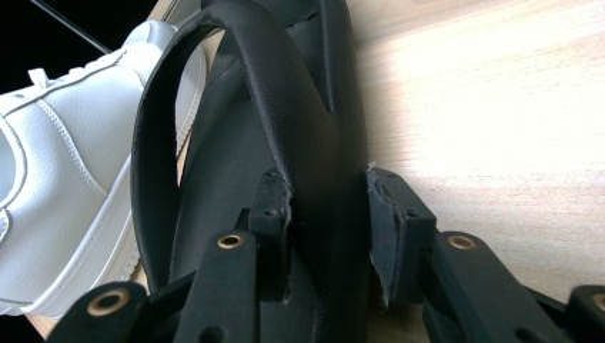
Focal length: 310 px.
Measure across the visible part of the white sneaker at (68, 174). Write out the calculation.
Real span: about 17.7 cm
Edge pixels: (46, 315), (87, 64)
Span in the image = sqrt((87 - 46)^2 + (315 - 64)^2) = 254 px
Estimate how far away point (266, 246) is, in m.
0.07
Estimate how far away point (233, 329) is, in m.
0.05
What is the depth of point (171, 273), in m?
0.18
